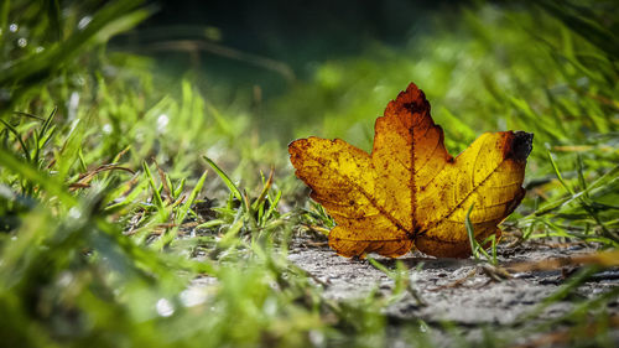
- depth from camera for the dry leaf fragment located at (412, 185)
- Roughly 192 millimetres.
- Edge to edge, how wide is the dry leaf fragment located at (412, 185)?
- My estimate is 75 millimetres.
